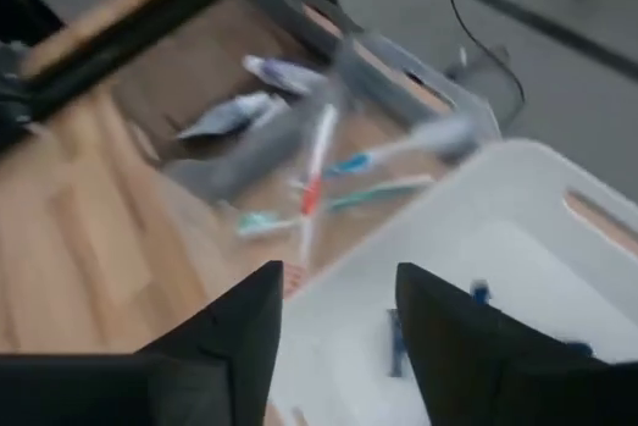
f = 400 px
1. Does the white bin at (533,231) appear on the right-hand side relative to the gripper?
Yes
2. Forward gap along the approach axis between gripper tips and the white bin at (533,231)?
About 145 mm along the axis.
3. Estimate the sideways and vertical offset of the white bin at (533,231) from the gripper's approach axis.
Move the gripper 139 mm right and 51 mm down.
